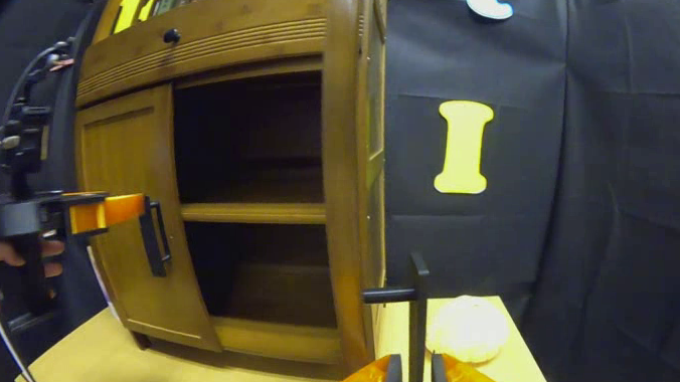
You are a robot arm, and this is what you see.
(1) How far off is the surface at 529,240 from whoever took this picture (mm)?
Solution: roughly 999 mm
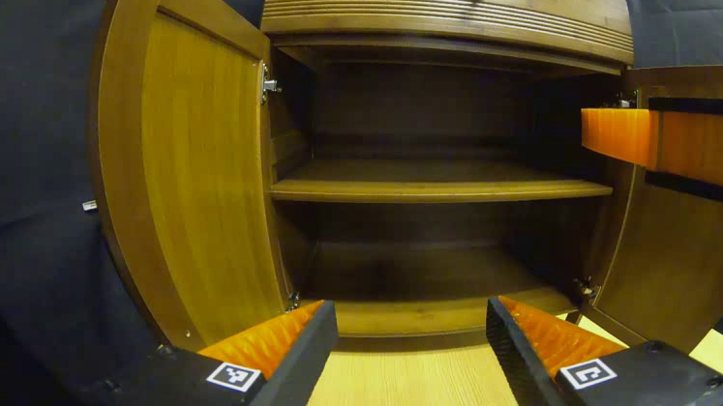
(2) How far off is the surface at 232,61 from whoever took this picture (mm)?
Solution: roughly 266 mm
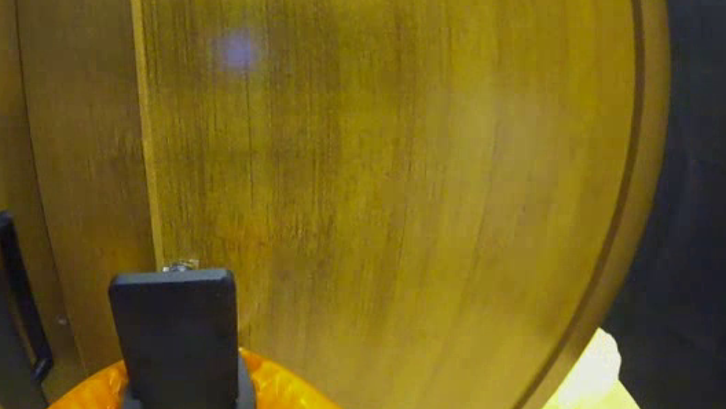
(3) How far off is the surface at 72,295 from whoever took this picture (mm)?
Solution: roughly 127 mm
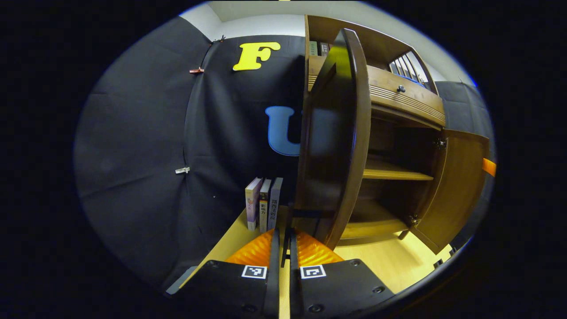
(4) How far off is the surface at 371,204 from whoever took this picture (mm)?
Solution: roughly 688 mm
